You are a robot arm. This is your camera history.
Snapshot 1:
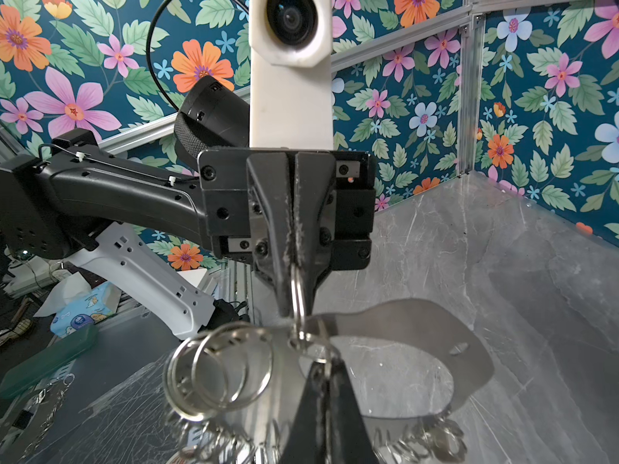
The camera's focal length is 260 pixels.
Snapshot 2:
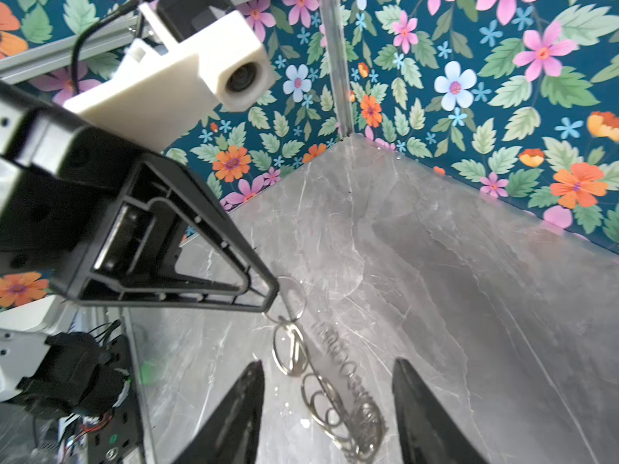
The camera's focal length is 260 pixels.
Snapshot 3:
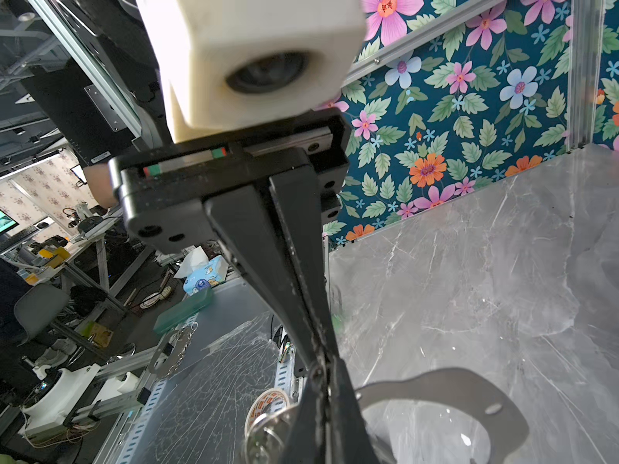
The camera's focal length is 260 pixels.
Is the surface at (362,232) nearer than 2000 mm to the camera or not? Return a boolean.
True
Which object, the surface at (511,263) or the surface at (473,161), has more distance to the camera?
surface at (473,161)
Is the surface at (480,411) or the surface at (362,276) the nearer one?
surface at (480,411)
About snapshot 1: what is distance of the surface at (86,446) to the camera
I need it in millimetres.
522
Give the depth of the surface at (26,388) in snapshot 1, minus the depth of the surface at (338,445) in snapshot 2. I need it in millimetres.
328
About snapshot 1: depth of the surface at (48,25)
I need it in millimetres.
474
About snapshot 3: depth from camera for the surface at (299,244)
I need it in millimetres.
108
